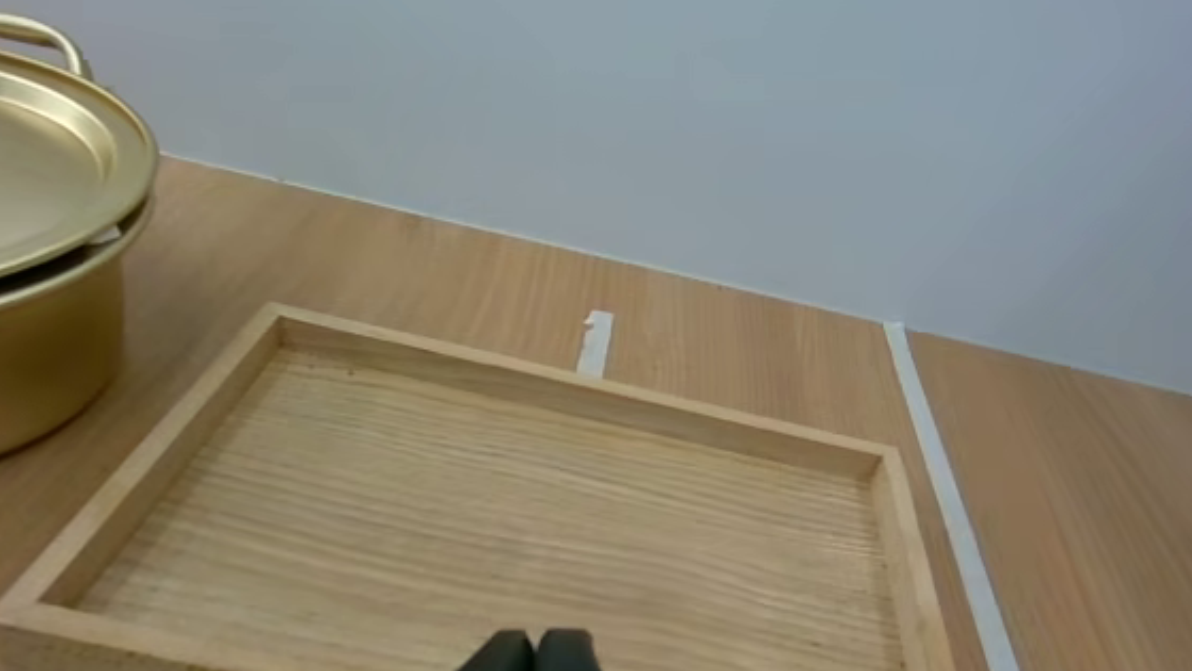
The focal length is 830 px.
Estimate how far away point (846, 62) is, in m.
0.392
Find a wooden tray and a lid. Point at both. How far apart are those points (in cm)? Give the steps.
Wooden tray: at (360, 499), depth ~ 27.7 cm
Lid: at (54, 158), depth ~ 28.0 cm
Difference across the image ~ 15.8 cm
Depth difference = 28.0 - 27.7 = 0.3 cm
Distance = sqrt(difference across the image**2 + depth difference**2) = sqrt(15.8**2 + 0.3**2) = 15.8 cm
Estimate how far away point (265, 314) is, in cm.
31.8
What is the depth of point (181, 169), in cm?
43.8
